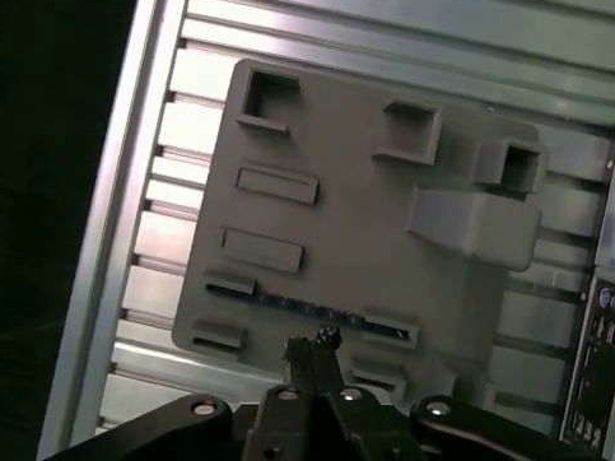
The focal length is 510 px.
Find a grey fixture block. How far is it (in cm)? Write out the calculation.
Pixel: (489, 228)
Edges: (464, 255), (480, 193)
Span in pixels = √((480 − 464)² + (255 − 193)²) = 64 px
Actual span ≈ 2.7 cm
Distance from the camera = focal length × actual span ÷ span in pixels = 510 × 2.7 ÷ 64 = 21.5 cm
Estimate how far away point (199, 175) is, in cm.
36.1
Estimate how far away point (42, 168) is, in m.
1.180
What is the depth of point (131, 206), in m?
0.362
